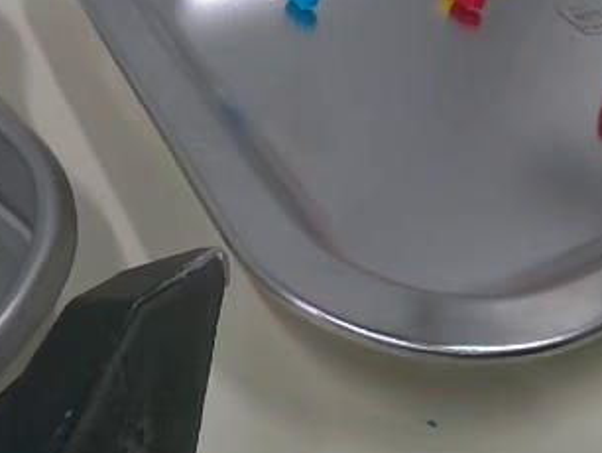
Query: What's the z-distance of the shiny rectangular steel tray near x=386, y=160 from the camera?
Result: roughly 183 millimetres
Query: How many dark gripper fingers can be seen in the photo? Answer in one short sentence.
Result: One dark gripper finger can be seen.
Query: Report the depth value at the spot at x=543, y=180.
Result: roughly 180 millimetres
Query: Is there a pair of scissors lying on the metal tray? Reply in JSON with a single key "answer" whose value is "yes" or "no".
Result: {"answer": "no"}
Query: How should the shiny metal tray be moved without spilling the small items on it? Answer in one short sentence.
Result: Grip it firmly by the rim and keep it level so the small items don't slide off.
